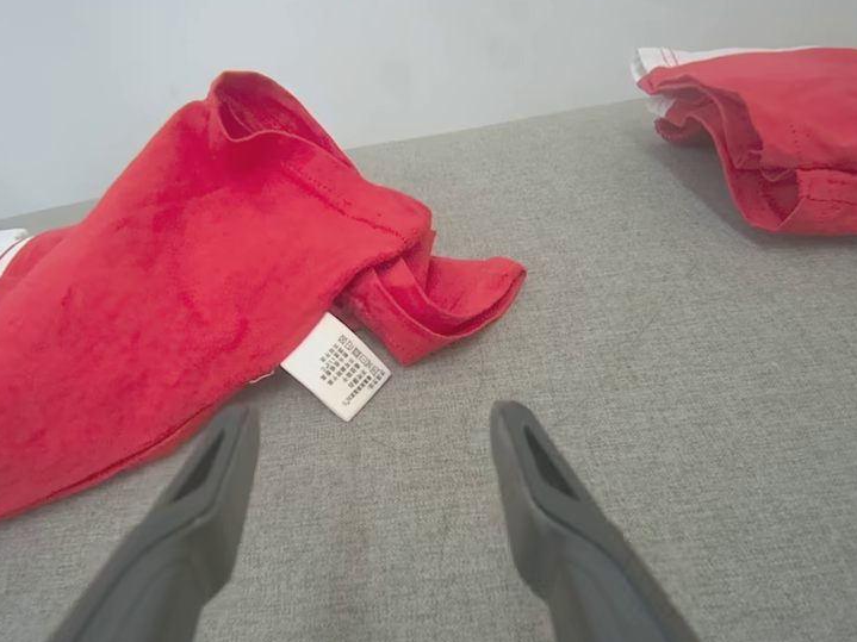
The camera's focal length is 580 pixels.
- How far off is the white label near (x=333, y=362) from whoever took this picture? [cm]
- ~20.8 centimeters.
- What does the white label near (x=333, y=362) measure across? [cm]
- ~3.2 centimeters.
